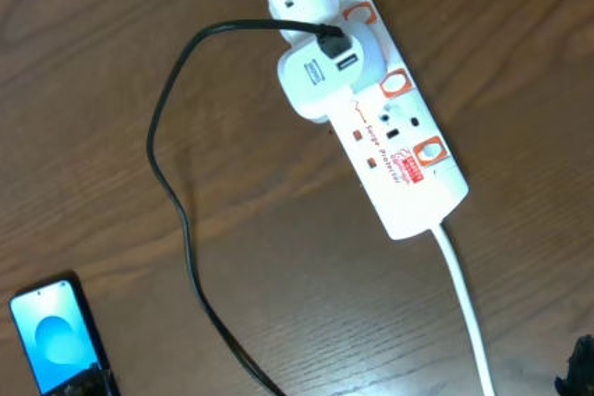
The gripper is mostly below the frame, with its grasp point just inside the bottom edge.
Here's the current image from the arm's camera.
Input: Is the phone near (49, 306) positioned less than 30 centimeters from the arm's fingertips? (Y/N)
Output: N.
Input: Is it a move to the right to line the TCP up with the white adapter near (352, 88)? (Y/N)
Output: Y.
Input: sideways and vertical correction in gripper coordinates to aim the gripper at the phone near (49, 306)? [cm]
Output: To line the gripper up with the phone near (49, 306) in its own frame, it should move 24.6 centimeters left and 16.0 centimeters down.
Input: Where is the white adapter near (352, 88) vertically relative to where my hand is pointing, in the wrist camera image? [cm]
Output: Looking through the wrist camera, the vertical separation between the gripper's forward line and the white adapter near (352, 88) is 3.2 centimeters up.
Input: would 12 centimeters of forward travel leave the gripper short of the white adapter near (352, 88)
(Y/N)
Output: Y.
